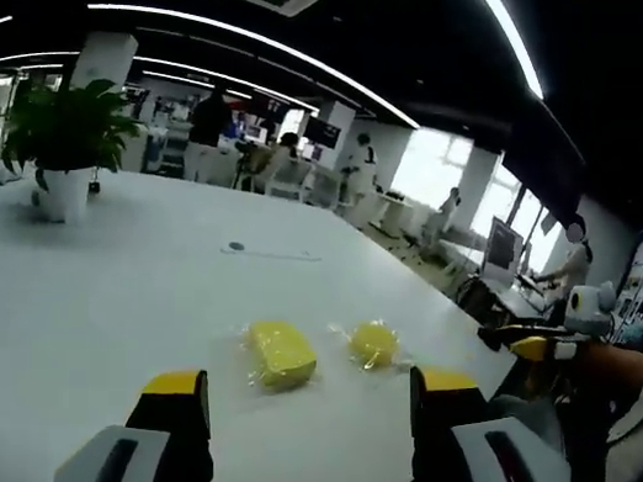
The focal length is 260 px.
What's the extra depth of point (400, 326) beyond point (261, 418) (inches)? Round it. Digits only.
13
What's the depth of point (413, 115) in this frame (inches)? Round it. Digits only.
199
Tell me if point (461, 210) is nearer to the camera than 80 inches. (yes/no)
no
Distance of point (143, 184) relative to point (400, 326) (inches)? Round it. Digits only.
38
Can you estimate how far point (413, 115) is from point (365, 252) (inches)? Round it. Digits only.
208
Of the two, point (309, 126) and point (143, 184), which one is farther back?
point (309, 126)
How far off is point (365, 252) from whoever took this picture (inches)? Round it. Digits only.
39
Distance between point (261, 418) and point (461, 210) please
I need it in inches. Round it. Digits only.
209
